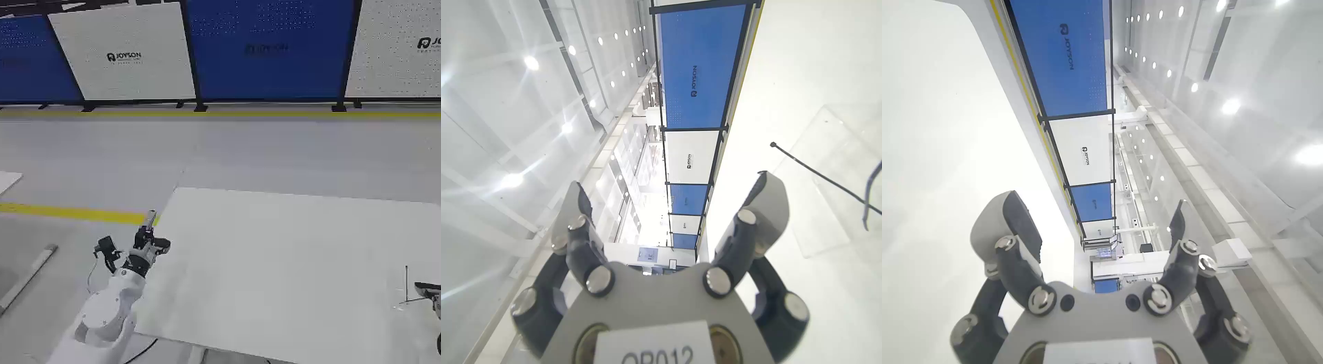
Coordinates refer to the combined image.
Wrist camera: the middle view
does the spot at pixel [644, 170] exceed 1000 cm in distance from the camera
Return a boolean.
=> False
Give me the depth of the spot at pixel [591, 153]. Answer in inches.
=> The camera is 165 in from the spot at pixel [591, 153].
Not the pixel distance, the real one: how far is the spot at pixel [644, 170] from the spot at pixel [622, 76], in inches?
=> I get 122 in.
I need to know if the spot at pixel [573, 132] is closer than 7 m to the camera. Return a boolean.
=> True
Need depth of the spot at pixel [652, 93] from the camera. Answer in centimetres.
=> Approximately 546 cm.
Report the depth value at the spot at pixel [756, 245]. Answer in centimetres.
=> Somewhere near 8 cm.
